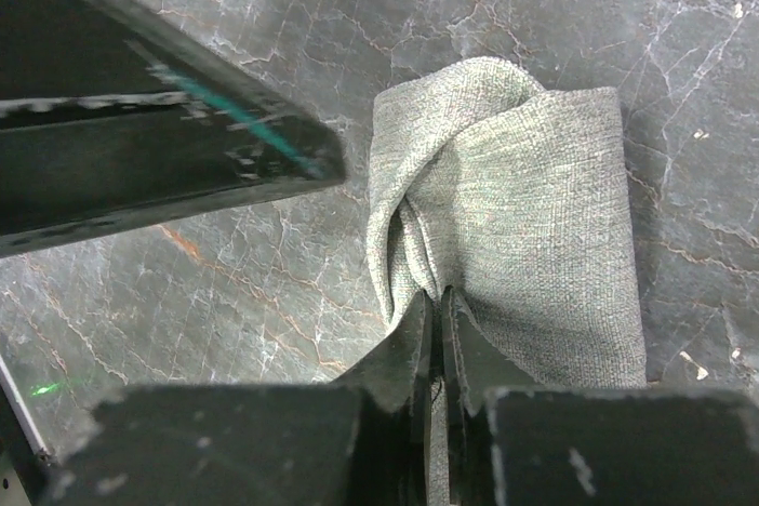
> Which way should I jog the tool to line it up with the cloth at (498, 224), left or right?
right
> Along the viewing direction, how far away is the cloth at (498, 224)? Measure in centimeters.
approximately 12 cm
